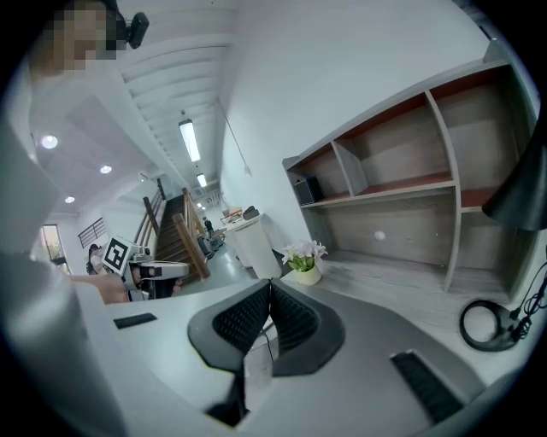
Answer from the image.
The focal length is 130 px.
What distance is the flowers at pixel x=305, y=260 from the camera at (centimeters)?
Roughly 55 cm.
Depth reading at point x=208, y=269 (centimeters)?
Roughly 228 cm.
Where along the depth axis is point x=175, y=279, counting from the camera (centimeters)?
Roughly 24 cm.
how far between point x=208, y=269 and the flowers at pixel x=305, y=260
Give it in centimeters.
Roughly 239 cm.
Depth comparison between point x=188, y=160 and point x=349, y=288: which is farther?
Point x=188, y=160.
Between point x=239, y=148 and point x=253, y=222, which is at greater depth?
Point x=239, y=148.
